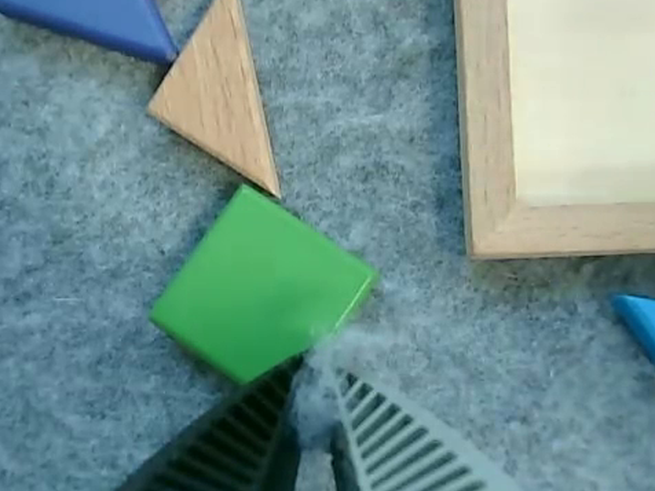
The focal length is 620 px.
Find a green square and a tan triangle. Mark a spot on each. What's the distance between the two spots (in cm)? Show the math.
Green square: pixel (262, 285), depth: about 12.9 cm
Tan triangle: pixel (220, 90), depth: about 13.4 cm
Gap across the image: about 4.3 cm
Depth gap = 13.4 - 12.9 = 0.5 cm
Total distance = sqrt(gap across the image^2 + depth gap^2) = sqrt(4.3^2 + 0.5^2) = 4.3 cm
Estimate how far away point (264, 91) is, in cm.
14.3
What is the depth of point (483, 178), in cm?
12.9
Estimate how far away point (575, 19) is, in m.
0.138
